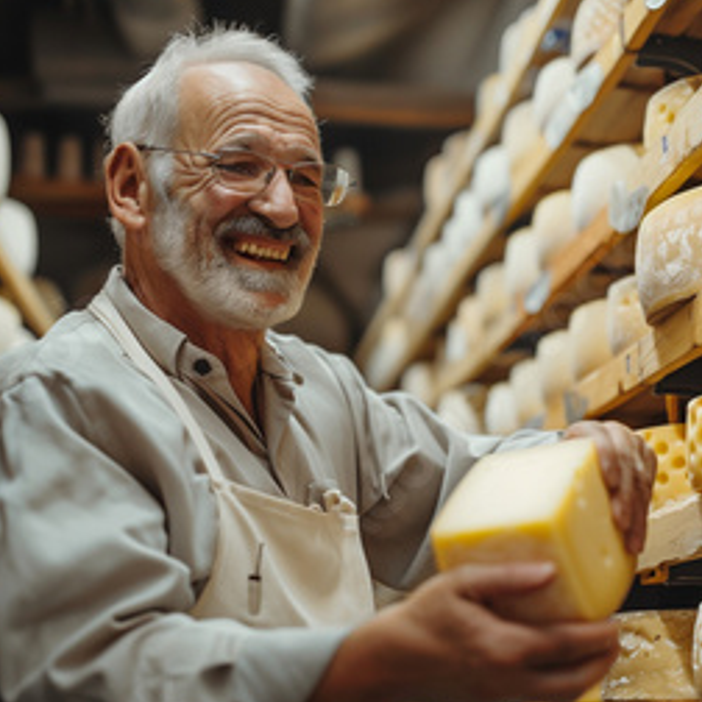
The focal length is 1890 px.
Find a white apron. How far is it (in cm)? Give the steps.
Location: (268, 536)
Edge pixels: (90, 305), (338, 625)
Size in pixels = sqrt((338 - 90)^2 + (625 - 305)^2) = 405 px
True size: about 28.0 cm
Distance = focal length * true size / size in pixels = 1890 * 28.0 / 405 = 130.7 cm
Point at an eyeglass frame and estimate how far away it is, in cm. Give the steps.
Location: (274, 168)
Edge pixels: (135, 146), (352, 185)
Size in pixels = sqrt((352 - 135)^2 + (185 - 146)^2) = 220 px
True size: about 18.3 cm
Distance = focal length * true size / size in pixels = 1890 * 18.3 / 220 = 157.2 cm
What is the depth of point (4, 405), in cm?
121.8
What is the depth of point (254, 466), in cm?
135.1
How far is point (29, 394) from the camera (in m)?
1.218
